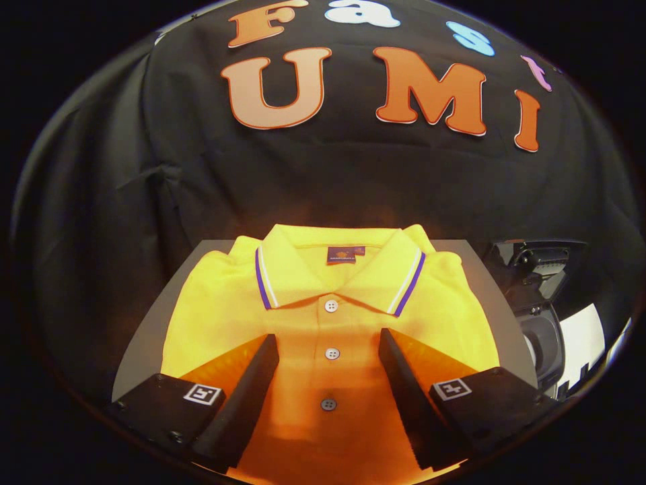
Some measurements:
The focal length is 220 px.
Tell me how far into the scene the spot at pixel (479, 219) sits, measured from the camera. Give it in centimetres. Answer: About 69 centimetres from the camera.
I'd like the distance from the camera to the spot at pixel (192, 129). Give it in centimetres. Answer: It's about 54 centimetres away.
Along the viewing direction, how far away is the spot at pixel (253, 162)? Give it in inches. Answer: The depth is 25 inches.
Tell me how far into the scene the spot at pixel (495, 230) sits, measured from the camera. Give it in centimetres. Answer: Its depth is about 71 centimetres.
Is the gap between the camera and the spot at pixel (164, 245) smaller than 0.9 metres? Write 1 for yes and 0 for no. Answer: 1
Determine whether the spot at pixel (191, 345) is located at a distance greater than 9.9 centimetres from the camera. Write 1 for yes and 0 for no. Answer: 1
